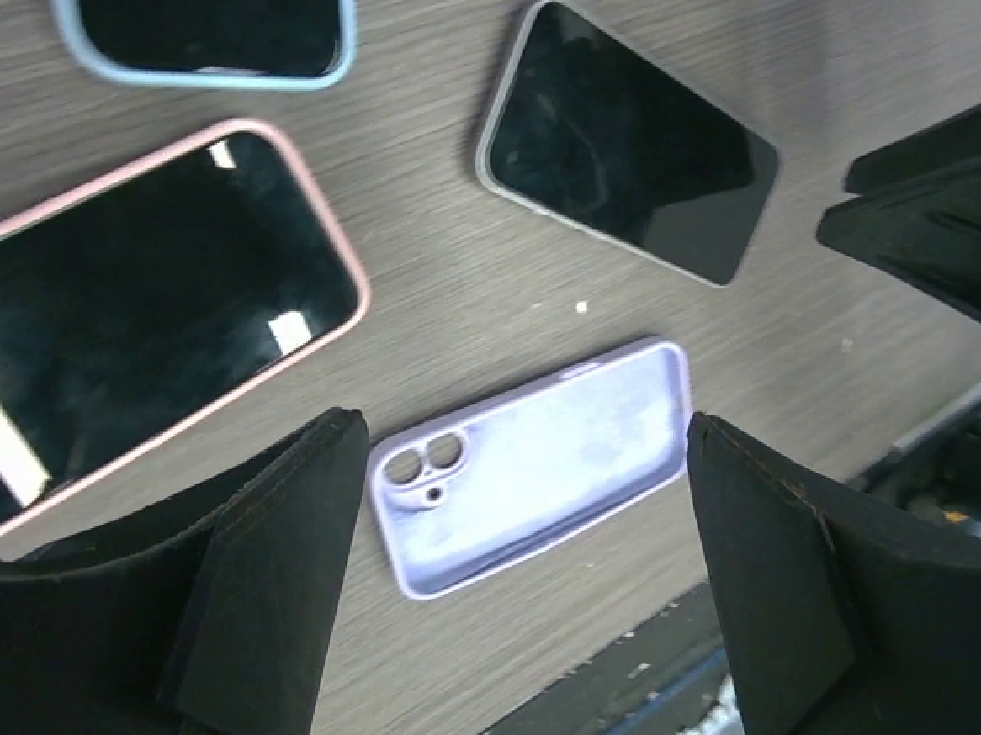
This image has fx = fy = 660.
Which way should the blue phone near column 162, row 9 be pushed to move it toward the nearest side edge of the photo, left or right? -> left
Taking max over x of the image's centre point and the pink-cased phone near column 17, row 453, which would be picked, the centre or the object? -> the centre
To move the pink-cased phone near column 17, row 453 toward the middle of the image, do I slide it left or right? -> right
